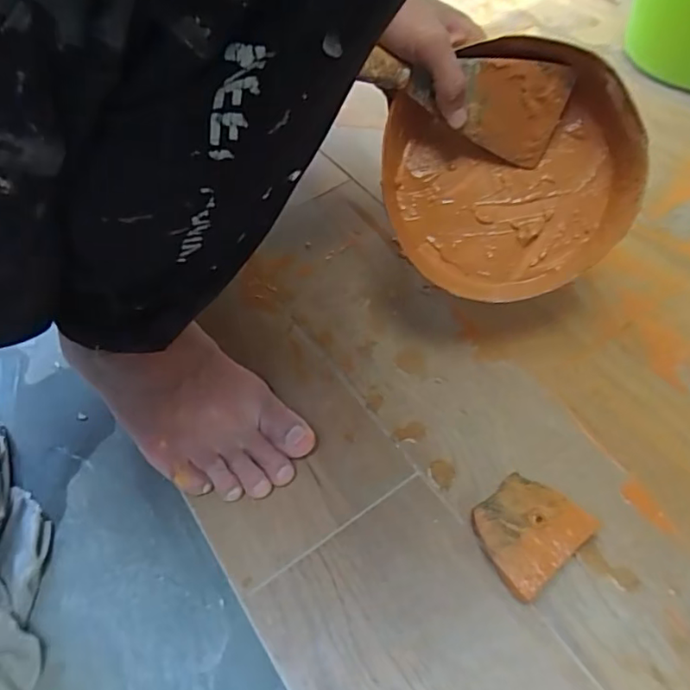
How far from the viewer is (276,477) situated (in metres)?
0.41

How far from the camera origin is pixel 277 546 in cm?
39.8

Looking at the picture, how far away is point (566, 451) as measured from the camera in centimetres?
42.0

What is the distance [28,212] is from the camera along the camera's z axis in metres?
0.24

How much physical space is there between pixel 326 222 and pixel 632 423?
330 mm

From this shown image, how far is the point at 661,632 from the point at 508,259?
0.27 m

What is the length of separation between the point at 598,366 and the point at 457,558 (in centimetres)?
19.0

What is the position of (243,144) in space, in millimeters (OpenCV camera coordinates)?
(-37, -72, 208)

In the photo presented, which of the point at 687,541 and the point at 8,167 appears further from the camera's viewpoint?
the point at 687,541

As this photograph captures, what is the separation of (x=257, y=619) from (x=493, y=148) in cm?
36.8

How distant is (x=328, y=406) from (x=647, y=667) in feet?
0.87

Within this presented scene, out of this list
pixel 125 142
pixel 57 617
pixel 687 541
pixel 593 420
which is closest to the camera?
pixel 125 142

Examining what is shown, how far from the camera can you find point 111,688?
1.491 ft

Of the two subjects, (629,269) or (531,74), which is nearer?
(531,74)

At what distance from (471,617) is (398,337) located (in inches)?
8.79

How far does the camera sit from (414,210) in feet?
1.51

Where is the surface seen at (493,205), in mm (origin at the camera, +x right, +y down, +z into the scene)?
(116, -109, 451)

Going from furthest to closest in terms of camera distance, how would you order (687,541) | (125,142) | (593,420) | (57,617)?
(57,617) > (593,420) > (687,541) > (125,142)

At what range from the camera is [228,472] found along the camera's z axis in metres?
0.41

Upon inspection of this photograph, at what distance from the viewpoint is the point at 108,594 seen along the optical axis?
49.8cm

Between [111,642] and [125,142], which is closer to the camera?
[125,142]

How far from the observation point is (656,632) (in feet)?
1.15

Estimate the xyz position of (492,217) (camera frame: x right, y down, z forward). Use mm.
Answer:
(116, -101, 453)
